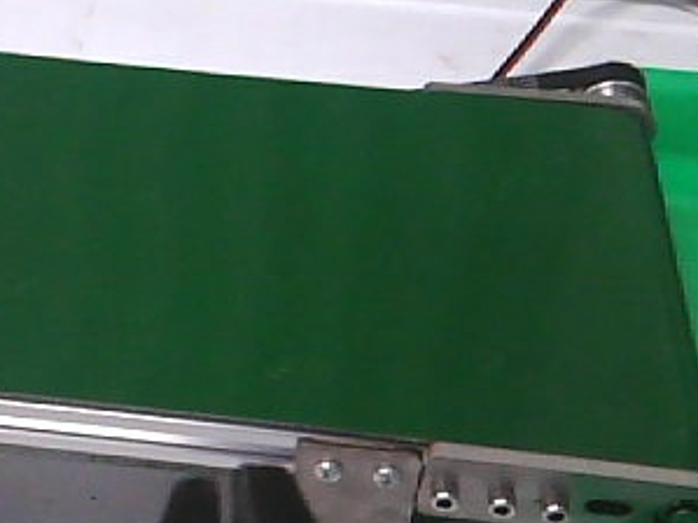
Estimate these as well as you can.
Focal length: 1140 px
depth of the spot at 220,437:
29 cm.
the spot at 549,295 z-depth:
33 cm.
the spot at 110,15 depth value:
50 cm.
